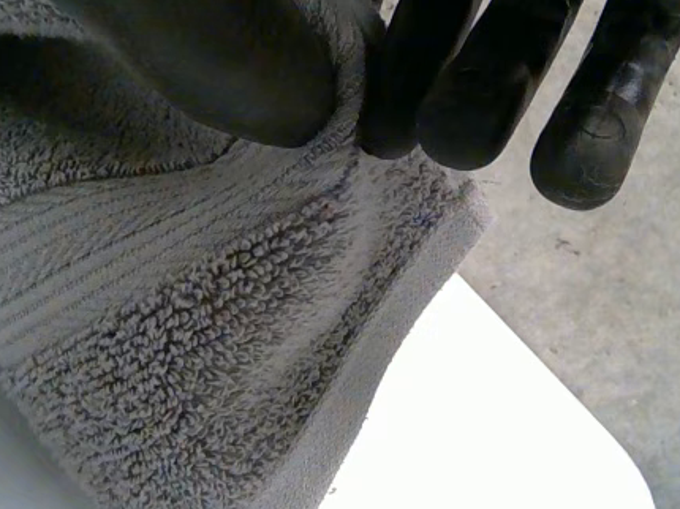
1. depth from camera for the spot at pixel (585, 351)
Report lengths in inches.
26.4
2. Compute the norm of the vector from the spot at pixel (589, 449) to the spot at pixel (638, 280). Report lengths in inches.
7.1
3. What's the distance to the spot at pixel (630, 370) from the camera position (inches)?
26.0
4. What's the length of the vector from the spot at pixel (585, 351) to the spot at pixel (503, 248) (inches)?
5.6
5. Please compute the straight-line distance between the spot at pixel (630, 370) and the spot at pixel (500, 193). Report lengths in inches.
9.3
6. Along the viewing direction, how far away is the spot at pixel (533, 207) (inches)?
25.9
